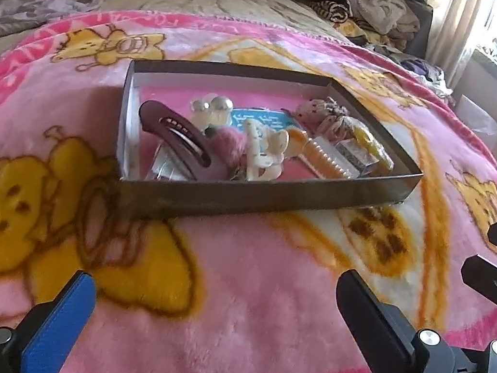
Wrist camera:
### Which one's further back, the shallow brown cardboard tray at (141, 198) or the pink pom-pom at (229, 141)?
the pink pom-pom

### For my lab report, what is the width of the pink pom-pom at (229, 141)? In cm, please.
3.3 cm

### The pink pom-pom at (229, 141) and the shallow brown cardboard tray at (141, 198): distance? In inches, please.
3.6 in

